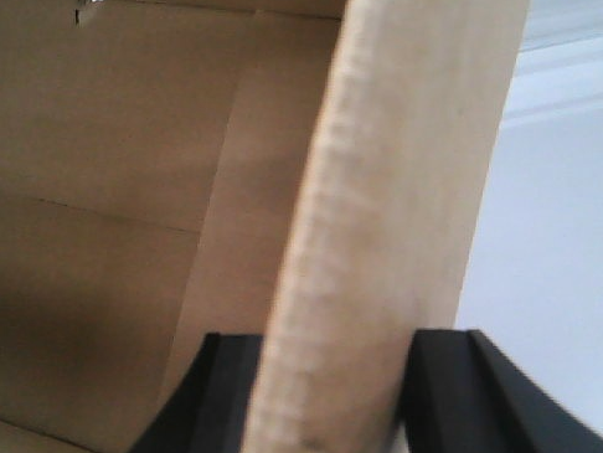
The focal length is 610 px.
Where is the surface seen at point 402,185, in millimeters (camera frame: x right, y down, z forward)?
(15, -6, 88)

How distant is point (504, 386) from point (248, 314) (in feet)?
0.89

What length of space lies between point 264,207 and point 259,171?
22 mm

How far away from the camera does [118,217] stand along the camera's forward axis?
1.246 ft

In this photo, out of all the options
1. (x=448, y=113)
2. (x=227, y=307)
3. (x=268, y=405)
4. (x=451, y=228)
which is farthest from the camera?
(x=227, y=307)

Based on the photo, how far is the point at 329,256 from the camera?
71mm

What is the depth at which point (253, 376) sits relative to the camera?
9.3cm

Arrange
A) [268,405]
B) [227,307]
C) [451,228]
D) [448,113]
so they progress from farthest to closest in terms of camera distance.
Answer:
1. [227,307]
2. [451,228]
3. [448,113]
4. [268,405]

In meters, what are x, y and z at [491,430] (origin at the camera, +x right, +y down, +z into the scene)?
(0.026, 0.027, 0.082)

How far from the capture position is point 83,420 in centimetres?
35.8

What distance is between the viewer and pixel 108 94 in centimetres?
38.9

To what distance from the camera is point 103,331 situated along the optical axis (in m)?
0.37

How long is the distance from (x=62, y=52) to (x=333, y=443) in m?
0.39

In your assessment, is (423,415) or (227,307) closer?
(423,415)

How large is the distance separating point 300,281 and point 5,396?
36.2cm

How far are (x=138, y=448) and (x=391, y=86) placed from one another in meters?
0.06

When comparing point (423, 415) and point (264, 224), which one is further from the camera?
point (264, 224)

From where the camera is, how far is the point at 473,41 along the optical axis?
0.12m

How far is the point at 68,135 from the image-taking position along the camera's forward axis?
0.40m

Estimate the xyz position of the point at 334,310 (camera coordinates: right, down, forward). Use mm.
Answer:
(4, 10, 71)

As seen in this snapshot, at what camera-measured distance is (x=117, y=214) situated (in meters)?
0.38

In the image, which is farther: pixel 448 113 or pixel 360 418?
pixel 448 113

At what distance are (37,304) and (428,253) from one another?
32.8 centimetres
